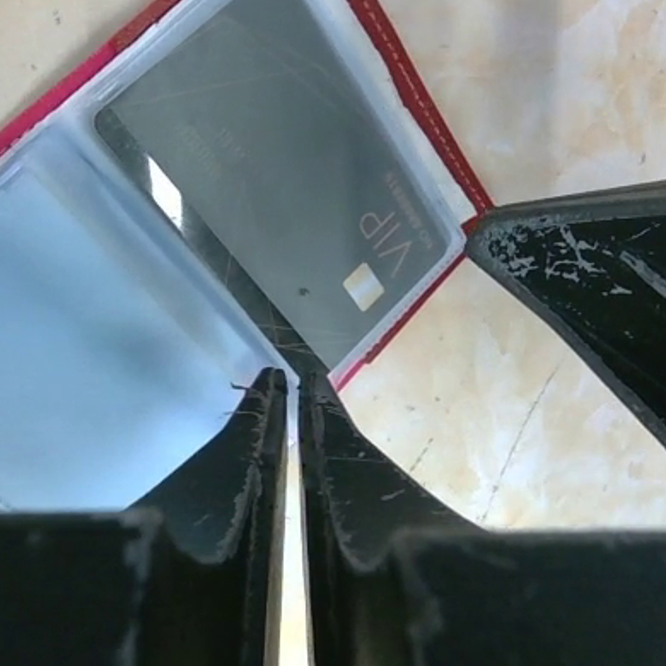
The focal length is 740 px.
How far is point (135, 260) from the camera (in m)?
0.158
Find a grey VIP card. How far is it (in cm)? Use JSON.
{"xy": [246, 115], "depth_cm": 16.3}
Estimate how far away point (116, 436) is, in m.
0.164
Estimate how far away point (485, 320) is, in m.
0.222
